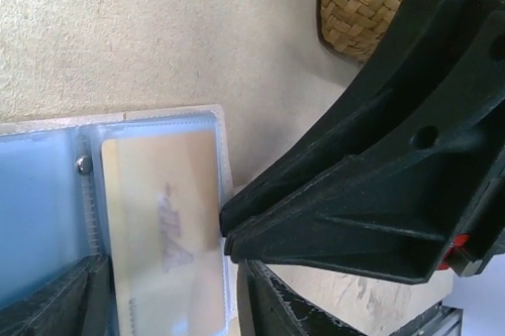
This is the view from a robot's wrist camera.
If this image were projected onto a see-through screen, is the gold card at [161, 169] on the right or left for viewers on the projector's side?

left

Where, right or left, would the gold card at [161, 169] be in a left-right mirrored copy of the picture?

right

